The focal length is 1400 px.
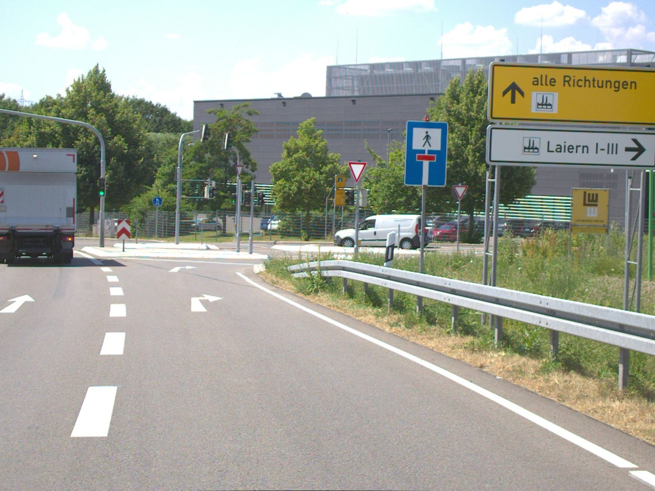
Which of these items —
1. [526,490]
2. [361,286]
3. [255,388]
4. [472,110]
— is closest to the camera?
[526,490]

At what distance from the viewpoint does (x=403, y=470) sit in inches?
332

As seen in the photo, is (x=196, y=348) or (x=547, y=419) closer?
(x=547, y=419)

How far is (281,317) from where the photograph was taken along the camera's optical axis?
70.4 feet

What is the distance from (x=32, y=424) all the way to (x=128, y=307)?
13.3 meters

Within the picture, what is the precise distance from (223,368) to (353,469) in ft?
18.5

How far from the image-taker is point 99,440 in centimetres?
964

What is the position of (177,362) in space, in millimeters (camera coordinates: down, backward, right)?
(1234, -14837, -1588)

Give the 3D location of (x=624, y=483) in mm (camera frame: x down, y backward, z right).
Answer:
(1395, -8318, 1750)

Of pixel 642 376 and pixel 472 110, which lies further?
pixel 472 110

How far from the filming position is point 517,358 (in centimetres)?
1516

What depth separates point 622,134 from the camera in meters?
18.0

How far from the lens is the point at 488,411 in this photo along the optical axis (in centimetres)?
1119

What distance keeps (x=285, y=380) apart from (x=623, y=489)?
18.3 ft

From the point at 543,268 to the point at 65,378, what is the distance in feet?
99.1

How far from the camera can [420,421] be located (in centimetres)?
1064

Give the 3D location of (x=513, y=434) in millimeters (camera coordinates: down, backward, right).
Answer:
(1343, -10069, 1333)

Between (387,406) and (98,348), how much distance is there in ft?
19.1

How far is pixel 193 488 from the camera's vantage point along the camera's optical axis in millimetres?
7940

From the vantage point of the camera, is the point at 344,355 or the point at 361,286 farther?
the point at 361,286

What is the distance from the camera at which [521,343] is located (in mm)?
15719

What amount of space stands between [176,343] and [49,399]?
530cm

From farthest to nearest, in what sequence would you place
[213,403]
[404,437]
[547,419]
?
[213,403] → [547,419] → [404,437]
